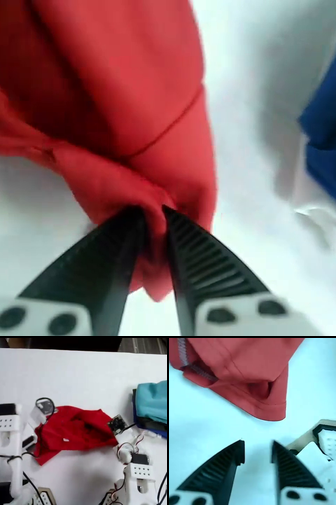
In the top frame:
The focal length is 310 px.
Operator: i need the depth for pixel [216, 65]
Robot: 16.0 cm
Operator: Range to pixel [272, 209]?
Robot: 16.8 cm
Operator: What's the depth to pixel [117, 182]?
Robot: 12.2 cm
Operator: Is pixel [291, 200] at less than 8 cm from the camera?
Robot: no
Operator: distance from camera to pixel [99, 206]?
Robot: 12.7 cm
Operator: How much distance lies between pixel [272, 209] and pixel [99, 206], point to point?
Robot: 9.3 cm
